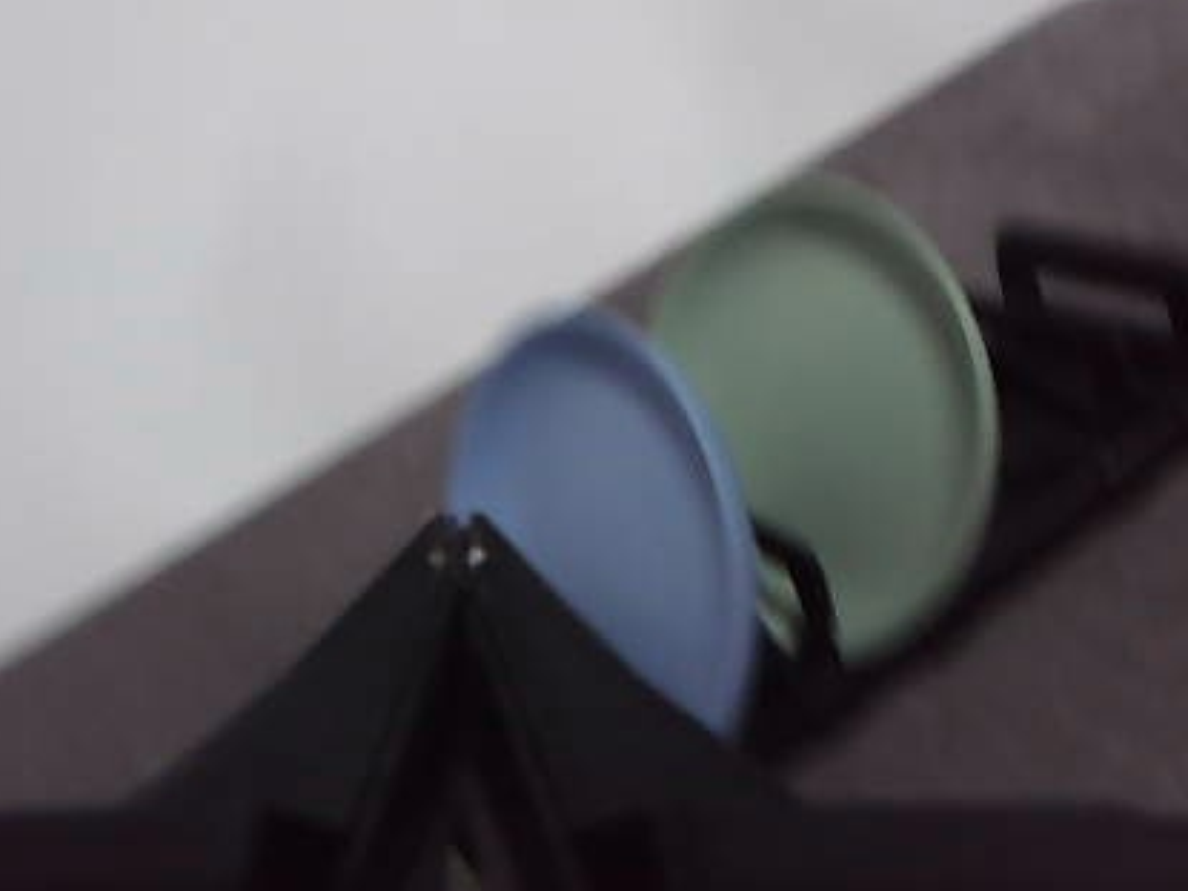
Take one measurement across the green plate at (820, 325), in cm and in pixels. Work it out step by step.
Actual size ≈ 18.2 cm
Edge pixels: (750, 206), (959, 584)
Size in the image = √((959 − 750)² + (584 − 206)²) = 432 px
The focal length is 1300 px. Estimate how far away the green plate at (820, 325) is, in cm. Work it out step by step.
Depth = focal length × actual size ÷ size in the image = 1300 × 18.2 ÷ 432 = 54.8 cm
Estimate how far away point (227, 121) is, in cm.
77.6
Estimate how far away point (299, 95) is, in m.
0.795
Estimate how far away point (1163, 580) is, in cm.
52.3
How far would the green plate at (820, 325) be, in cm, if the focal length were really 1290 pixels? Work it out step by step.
Depth = focal length × actual size ÷ size in the image = 1290 × 18.2 ÷ 432 = 54.3 cm
